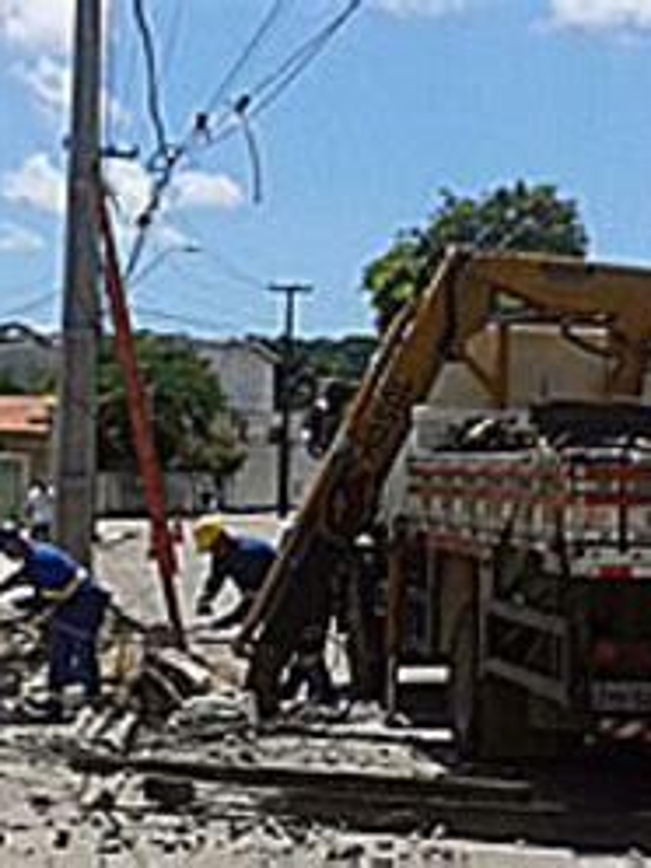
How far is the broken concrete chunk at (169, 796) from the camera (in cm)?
1277.3
